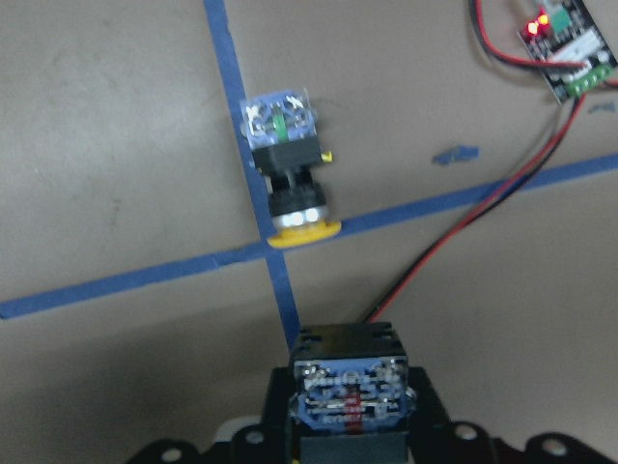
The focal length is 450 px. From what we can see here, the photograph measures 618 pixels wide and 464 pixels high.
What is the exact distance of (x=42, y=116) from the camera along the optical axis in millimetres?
226

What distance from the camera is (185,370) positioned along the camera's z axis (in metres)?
0.256

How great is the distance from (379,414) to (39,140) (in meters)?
0.211

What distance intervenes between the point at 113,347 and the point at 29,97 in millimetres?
138

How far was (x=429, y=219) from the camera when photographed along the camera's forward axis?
0.260m

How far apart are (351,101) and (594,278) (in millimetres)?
188

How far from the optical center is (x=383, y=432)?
0.439 feet

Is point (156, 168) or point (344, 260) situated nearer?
point (156, 168)

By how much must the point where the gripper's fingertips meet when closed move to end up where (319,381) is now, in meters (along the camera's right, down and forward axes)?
(-0.010, -0.012, -0.023)

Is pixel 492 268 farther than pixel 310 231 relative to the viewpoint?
Yes

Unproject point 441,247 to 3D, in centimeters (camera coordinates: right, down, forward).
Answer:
(7.6, 0.8, 26.3)

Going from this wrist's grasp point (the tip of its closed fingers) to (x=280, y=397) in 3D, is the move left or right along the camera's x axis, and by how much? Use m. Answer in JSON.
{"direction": "left", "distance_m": 0.022}

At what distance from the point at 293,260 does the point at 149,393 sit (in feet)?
0.368

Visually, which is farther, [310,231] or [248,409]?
[248,409]

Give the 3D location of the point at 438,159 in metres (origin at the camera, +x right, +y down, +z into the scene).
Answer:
(0.072, -0.042, 0.254)

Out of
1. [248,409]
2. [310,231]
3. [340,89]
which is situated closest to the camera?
[310,231]

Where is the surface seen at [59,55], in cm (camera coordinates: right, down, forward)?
(-12.6, -8.9, 22.3)

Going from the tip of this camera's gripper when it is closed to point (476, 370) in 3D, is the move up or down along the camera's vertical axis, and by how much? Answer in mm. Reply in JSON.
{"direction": "down", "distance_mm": 28}

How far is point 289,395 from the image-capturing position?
0.139 meters

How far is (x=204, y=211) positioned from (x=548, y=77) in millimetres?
207

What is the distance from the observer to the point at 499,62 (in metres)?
0.250

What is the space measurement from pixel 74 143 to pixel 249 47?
10.3 cm

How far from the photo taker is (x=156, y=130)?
0.234 m

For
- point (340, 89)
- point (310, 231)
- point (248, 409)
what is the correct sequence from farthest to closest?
point (248, 409) → point (340, 89) → point (310, 231)

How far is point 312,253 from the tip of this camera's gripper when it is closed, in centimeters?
10.6

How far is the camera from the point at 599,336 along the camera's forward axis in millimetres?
286

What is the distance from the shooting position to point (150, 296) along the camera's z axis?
0.247m
